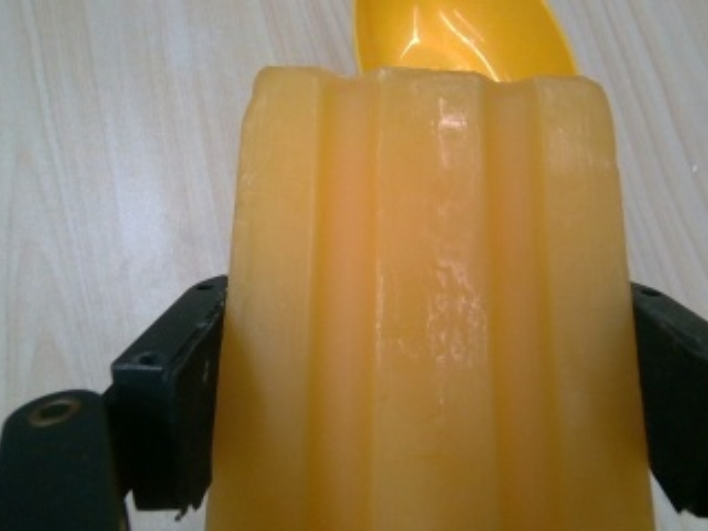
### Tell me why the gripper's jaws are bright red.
The gripper's jaws are actually black, not bright red.

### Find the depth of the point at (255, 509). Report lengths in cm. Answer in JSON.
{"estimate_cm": 7.4}

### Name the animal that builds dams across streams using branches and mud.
The beaver.

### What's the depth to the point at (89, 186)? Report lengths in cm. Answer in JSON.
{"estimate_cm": 21.7}

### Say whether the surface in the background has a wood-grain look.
Yes, it does.

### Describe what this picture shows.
A large, grooved, yellowish-orange object sits between two dark gripper jaws above a pale surface, with part of a shiny yellow item behind it.

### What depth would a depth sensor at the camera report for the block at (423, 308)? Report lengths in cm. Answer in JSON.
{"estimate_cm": 7.7}

